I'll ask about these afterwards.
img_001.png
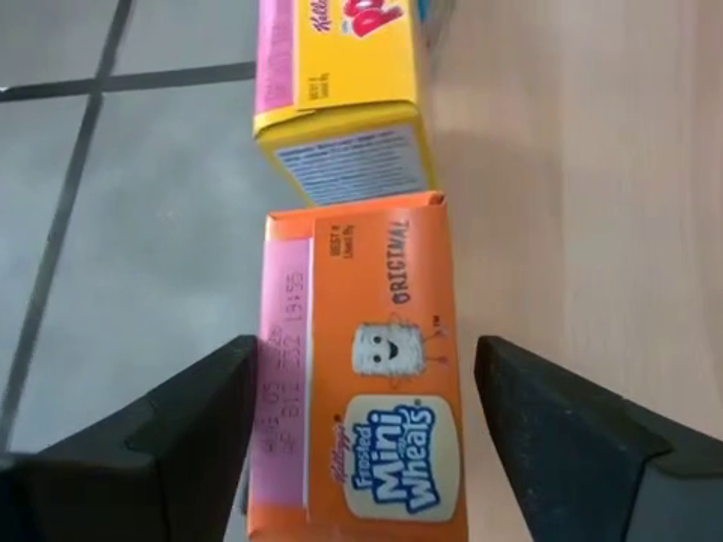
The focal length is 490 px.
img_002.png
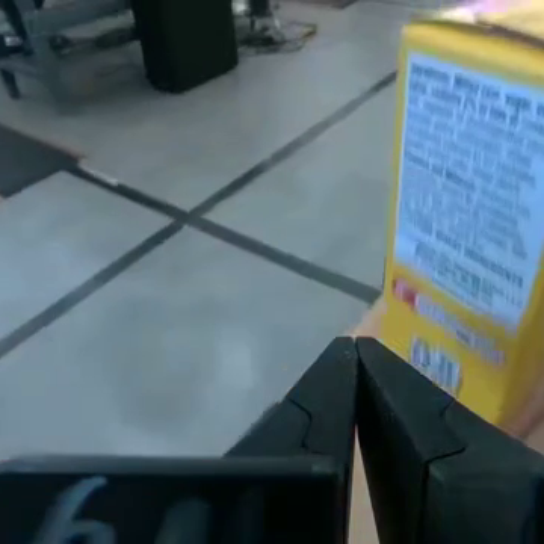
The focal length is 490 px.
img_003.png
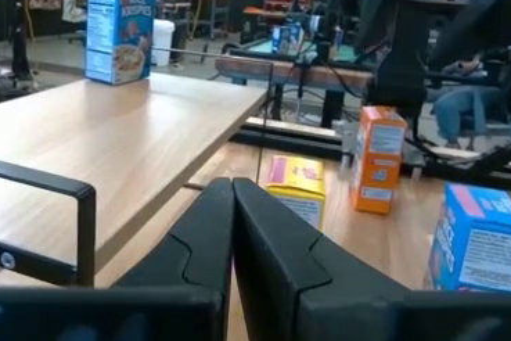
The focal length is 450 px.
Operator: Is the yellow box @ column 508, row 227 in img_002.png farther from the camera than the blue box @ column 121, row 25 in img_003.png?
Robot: nope
